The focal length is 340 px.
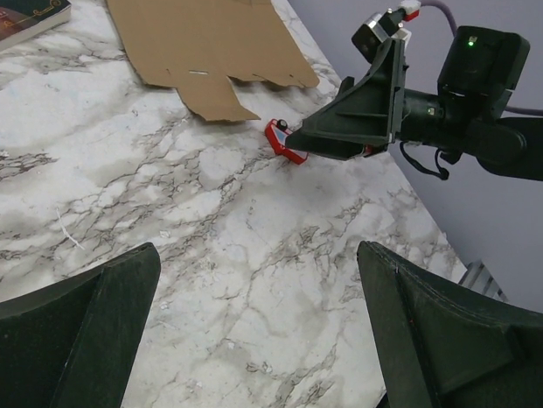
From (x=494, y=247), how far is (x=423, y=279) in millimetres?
659

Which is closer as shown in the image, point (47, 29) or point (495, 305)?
point (495, 305)

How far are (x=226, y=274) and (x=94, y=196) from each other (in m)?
0.144

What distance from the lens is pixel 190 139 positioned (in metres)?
0.405

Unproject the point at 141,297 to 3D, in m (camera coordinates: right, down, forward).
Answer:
(-0.049, 0.035, 0.128)

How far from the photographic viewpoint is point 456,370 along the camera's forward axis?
72 mm

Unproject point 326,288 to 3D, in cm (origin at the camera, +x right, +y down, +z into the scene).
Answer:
(6.8, 10.3, 41.9)

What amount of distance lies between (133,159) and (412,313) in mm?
323

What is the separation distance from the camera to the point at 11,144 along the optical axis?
29.4cm

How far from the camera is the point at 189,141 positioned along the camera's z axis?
40.4 centimetres

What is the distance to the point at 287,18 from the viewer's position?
2.256 feet

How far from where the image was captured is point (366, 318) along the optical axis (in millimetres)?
433

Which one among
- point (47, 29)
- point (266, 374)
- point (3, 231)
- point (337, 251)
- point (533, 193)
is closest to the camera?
point (3, 231)

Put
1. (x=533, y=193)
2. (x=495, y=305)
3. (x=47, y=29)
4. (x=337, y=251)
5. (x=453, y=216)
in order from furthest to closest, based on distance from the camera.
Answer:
(x=453, y=216)
(x=533, y=193)
(x=337, y=251)
(x=47, y=29)
(x=495, y=305)

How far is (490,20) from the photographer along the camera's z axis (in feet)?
1.808

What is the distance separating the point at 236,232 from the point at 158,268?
234 millimetres

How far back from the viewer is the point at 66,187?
0.992ft

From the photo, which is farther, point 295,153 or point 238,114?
point 295,153

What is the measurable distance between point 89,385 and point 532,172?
0.377 meters

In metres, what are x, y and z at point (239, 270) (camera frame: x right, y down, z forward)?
(-0.034, 0.070, 0.362)

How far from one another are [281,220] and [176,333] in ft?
0.614

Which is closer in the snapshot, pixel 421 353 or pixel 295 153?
pixel 421 353

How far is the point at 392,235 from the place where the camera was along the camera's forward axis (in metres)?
0.548
